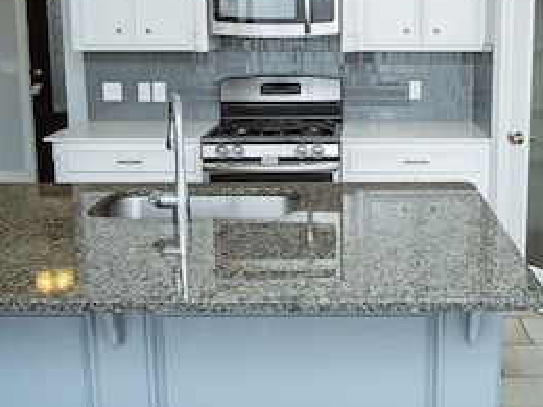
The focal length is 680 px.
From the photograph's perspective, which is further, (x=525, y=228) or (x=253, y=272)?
(x=525, y=228)

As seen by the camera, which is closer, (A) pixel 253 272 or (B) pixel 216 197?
(A) pixel 253 272

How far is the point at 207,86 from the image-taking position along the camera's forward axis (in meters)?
4.36

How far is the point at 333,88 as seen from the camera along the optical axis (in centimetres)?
420

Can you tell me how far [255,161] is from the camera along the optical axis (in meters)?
3.73

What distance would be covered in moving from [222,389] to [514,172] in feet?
7.10

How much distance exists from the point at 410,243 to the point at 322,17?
2.18 m

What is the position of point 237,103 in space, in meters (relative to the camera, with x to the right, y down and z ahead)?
(-0.20, -0.64, 4.29)

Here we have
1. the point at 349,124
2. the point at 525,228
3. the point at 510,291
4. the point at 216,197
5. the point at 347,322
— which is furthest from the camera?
the point at 349,124

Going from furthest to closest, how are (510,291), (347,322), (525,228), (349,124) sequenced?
(349,124), (525,228), (347,322), (510,291)

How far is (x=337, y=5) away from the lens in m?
3.68

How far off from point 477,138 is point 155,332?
2.32 metres

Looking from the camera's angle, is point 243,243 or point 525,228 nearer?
point 243,243

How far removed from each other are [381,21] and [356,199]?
1.86 meters

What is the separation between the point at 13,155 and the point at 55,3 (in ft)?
4.74

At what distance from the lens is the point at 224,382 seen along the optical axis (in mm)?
1951

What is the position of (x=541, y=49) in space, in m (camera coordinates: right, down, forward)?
(1.35, -0.76, 3.18)

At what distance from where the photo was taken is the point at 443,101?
4184mm

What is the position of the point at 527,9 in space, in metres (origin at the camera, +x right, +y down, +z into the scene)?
(1.29, -0.97, 3.20)

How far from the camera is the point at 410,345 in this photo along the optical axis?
1.84 metres

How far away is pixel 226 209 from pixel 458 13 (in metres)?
2.06

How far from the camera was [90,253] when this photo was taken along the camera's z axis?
1886mm

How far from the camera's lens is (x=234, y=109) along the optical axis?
170 inches
